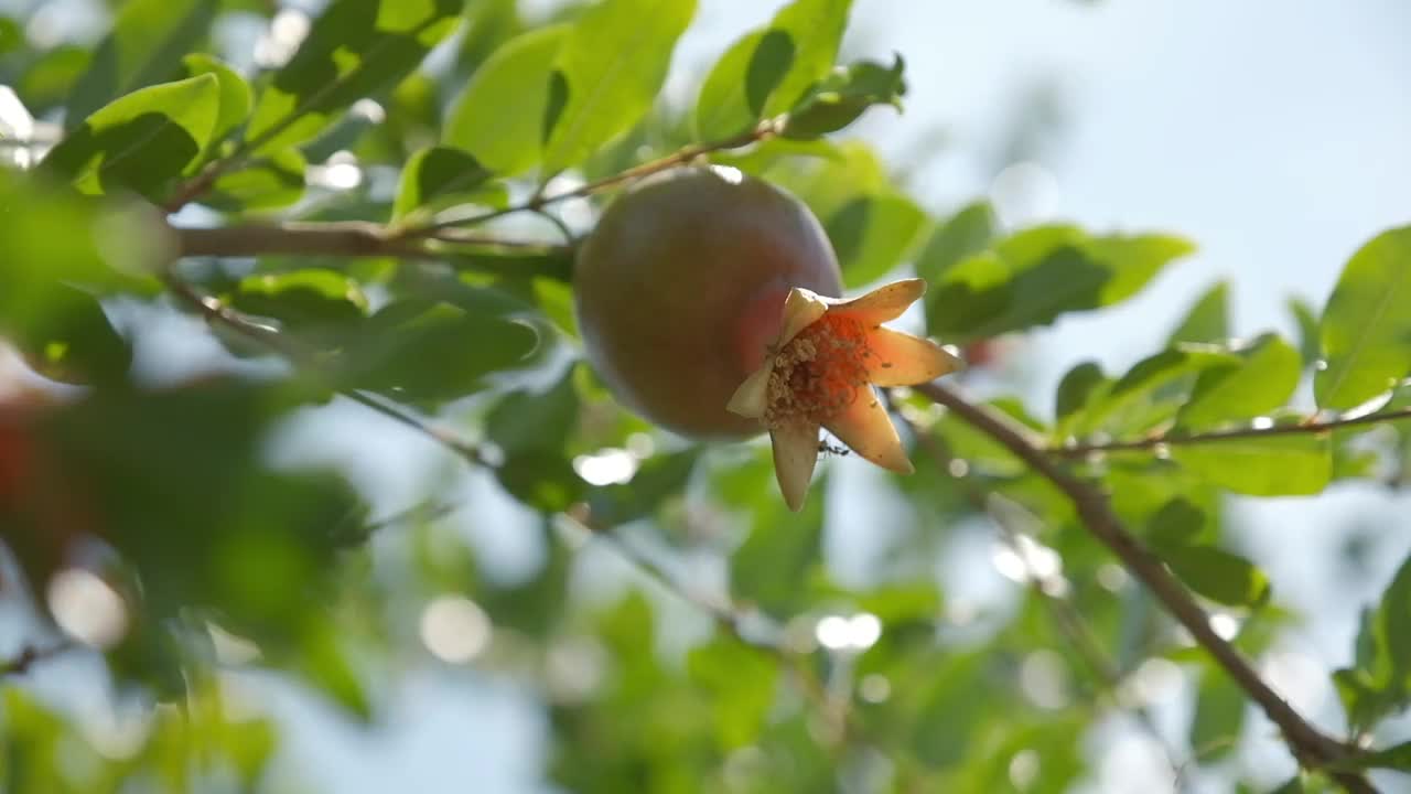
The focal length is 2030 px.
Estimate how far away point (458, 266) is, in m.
0.404
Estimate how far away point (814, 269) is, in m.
0.384
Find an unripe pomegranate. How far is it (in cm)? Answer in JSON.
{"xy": [744, 322], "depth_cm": 37.3}
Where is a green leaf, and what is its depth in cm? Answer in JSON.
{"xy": [1043, 280], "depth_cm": 43.2}
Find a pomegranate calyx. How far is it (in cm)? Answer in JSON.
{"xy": [837, 381], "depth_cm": 39.0}
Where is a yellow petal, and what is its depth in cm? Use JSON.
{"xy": [906, 360], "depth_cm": 39.2}
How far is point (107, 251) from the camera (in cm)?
23.5
